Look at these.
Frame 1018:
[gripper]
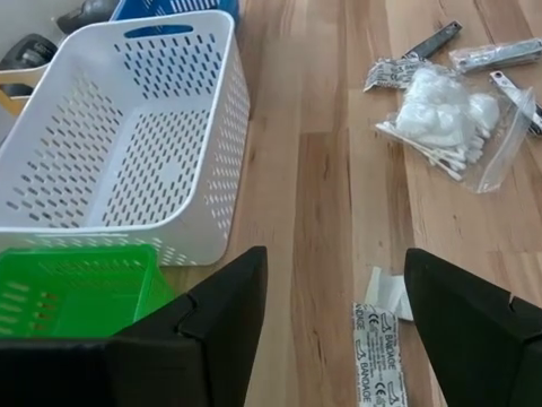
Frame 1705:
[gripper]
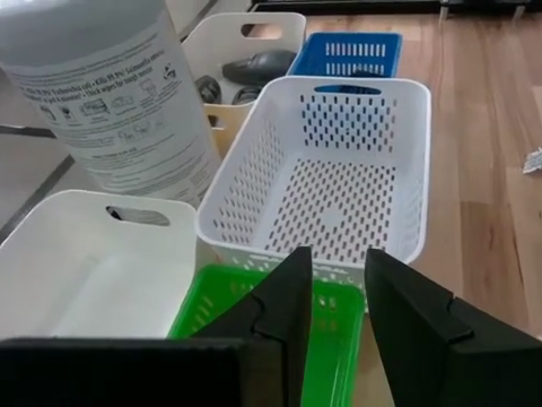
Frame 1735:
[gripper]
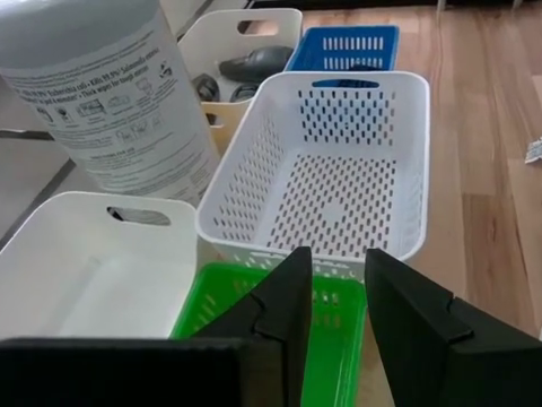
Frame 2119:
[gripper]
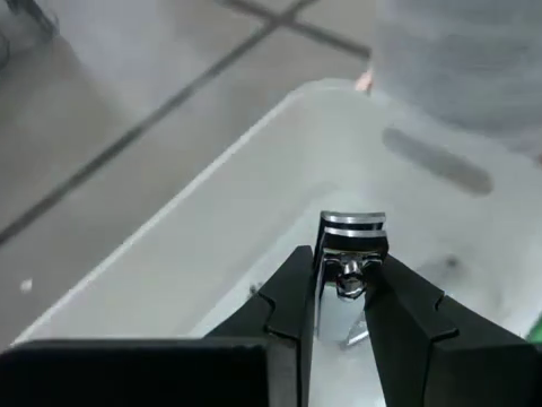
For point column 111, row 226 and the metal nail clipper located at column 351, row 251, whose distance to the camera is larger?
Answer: From the camera's viewpoint, the farther of point column 111, row 226 and the metal nail clipper located at column 351, row 251 is point column 111, row 226.
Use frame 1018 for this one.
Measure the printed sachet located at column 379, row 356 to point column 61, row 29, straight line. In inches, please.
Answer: Measured in 3D, the distance from the printed sachet located at column 379, row 356 to point column 61, row 29 is 20.6 in.
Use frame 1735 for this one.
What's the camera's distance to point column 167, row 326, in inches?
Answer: The depth of point column 167, row 326 is 11.6 in.
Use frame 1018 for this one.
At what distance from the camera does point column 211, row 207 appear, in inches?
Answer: The scene depth at point column 211, row 207 is 9.6 in.
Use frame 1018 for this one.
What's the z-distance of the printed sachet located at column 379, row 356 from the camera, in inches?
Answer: The camera sees the printed sachet located at column 379, row 356 at a depth of 8.7 in.
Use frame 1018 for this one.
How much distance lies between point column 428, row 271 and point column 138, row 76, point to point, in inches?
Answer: Point column 428, row 271 and point column 138, row 76 are 13.8 in apart.
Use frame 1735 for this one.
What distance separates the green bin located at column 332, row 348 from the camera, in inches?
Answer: The scene depth at the green bin located at column 332, row 348 is 10.1 in.
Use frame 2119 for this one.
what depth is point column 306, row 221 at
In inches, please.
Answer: From where the picture was taken, point column 306, row 221 is about 9.0 in away.
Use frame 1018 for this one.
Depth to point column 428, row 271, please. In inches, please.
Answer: Relative to the camera, point column 428, row 271 sits at a depth of 3.4 in.
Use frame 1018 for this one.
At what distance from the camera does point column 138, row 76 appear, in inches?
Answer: The distance between the lens and point column 138, row 76 is 14.3 in.
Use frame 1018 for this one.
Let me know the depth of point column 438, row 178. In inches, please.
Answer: The camera's distance to point column 438, row 178 comes out to 10.8 in.
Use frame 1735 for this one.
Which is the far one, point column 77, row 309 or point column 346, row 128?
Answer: Given point column 77, row 309 and point column 346, row 128, the farther one from the lens is point column 346, row 128.
